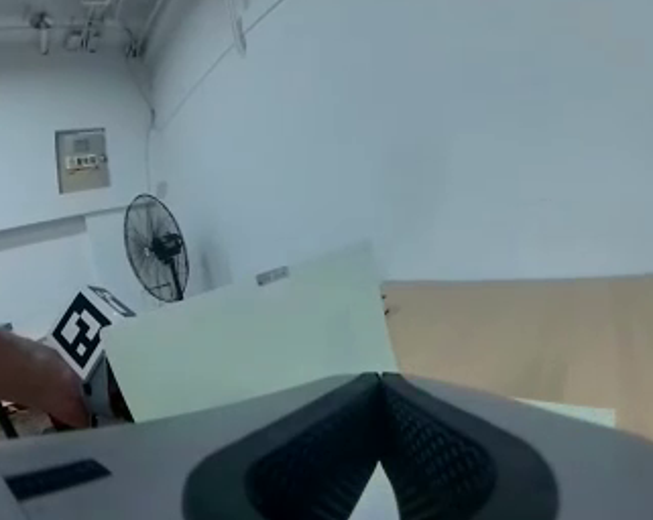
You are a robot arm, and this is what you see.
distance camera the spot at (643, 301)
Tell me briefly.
Roughly 44.3 cm.
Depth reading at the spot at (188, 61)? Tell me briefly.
Close to 197.2 cm.
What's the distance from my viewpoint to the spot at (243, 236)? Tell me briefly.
Approximately 188.6 cm.
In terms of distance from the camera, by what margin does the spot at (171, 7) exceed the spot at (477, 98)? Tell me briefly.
About 124.0 cm further away.
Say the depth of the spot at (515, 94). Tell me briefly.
Estimated at 66.7 cm.
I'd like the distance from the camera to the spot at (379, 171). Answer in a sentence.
That's 106.8 cm.
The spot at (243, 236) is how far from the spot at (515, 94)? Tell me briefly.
About 162.1 cm, straight-line.
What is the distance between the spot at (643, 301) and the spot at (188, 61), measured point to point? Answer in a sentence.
It's about 277.6 cm.
